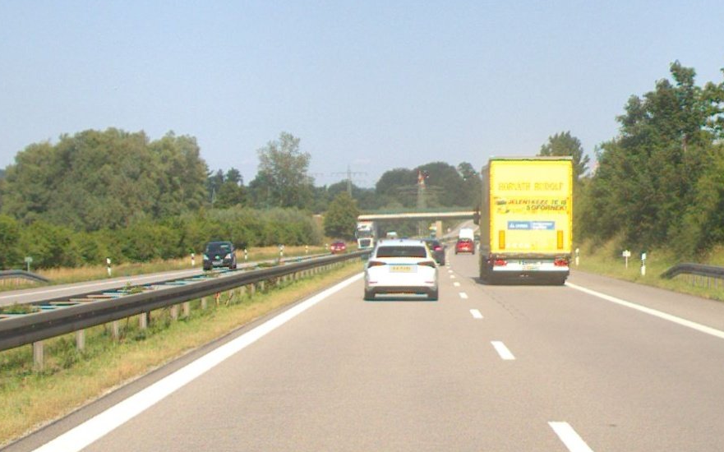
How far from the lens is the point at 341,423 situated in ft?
72.2

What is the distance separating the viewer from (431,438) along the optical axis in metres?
20.7

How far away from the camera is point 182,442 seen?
1981 centimetres

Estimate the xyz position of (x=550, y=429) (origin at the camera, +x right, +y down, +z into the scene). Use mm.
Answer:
(1448, 1554, 21592)

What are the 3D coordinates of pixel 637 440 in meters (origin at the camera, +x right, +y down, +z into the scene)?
(1.98, 1.53, 20.14)

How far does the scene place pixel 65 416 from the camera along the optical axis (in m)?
23.0

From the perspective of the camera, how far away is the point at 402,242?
2567 inches

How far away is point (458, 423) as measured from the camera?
22.1m

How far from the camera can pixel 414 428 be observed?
2181 centimetres

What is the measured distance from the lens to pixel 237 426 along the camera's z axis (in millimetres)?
21703

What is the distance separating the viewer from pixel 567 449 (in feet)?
64.0
